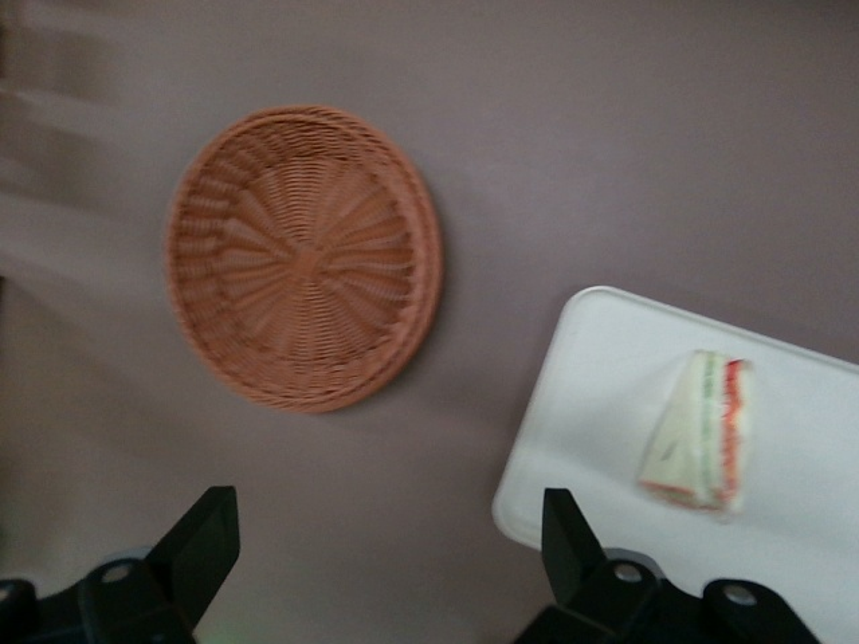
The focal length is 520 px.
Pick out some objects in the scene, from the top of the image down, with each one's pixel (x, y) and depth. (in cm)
- round wicker basket: [304, 247], 53.6 cm
- white tray: [615, 357], 48.9 cm
- wrapped sandwich: [697, 455], 47.9 cm

